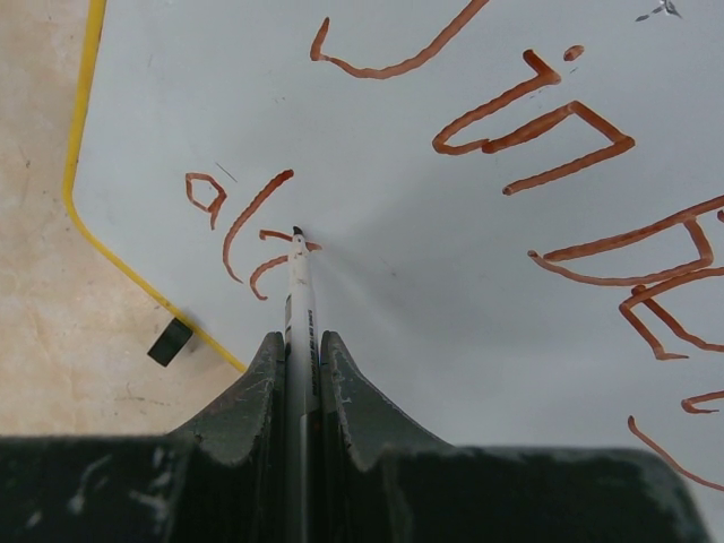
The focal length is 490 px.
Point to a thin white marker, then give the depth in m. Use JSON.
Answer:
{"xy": [299, 296], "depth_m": 0.150}

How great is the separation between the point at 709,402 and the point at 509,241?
8.3 centimetres

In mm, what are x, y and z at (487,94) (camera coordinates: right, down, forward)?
(33, -47, 133)

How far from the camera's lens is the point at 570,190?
0.140 meters

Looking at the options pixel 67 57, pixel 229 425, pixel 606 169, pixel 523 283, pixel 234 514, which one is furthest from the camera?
pixel 67 57

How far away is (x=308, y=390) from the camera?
0.353 ft

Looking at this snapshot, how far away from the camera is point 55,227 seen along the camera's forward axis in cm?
27.2

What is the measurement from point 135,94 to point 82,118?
0.115ft

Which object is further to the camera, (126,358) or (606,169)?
(126,358)

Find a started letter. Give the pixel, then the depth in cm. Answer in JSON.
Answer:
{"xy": [269, 190], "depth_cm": 18.0}

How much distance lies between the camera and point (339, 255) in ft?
0.607

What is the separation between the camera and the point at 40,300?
272 mm

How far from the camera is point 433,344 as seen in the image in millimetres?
194

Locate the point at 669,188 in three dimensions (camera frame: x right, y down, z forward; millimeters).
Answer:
(78, -21, 131)

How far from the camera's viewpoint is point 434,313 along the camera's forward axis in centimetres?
18.4

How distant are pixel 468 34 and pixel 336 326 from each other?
124mm

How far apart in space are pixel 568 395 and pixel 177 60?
18.1cm

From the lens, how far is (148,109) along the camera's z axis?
177 mm

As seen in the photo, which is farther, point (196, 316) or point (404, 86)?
point (196, 316)
